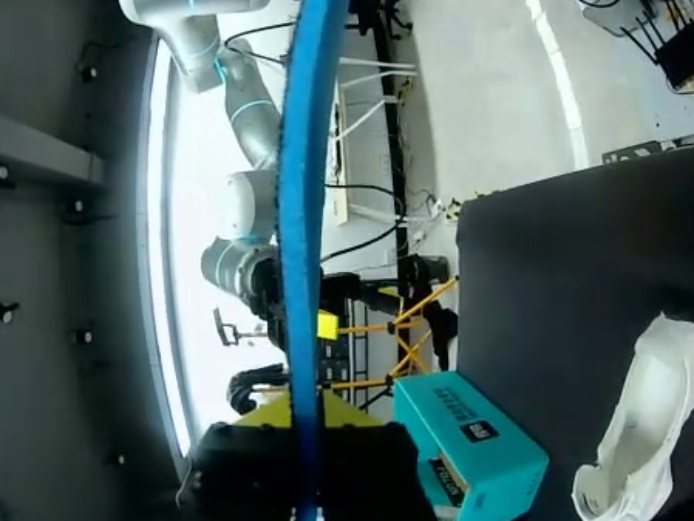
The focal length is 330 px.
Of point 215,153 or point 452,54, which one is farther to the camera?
point 215,153

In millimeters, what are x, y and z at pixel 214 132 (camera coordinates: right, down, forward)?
(-1307, -1327, 2930)

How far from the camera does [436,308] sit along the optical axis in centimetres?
256.2

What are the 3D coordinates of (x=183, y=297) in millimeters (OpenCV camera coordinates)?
(-1675, 373, 3035)

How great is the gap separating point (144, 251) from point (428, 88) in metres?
2.892

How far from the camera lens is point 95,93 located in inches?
93.62

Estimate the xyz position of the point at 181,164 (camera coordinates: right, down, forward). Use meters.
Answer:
(-1.648, -1.004, 2.908)

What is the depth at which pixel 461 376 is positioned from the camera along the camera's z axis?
71.5 centimetres

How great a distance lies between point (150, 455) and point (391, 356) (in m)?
2.939

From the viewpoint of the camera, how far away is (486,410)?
0.545 metres

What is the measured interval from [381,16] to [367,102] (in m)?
0.999

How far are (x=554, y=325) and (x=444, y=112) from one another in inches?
88.64

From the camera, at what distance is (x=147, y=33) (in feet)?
8.076

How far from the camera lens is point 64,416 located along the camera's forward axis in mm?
1788

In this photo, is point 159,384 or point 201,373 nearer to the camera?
point 159,384

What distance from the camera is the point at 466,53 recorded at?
1.761 meters

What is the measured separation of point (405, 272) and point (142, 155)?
281.4cm

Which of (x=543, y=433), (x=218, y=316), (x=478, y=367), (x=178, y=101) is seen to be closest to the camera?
(x=543, y=433)

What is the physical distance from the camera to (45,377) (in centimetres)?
167.8

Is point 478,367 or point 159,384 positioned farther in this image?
point 159,384

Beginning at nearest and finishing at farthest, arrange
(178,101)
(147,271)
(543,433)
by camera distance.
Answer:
(543,433) < (147,271) < (178,101)

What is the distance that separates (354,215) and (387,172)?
58.6 cm

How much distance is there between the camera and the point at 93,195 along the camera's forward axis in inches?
98.12
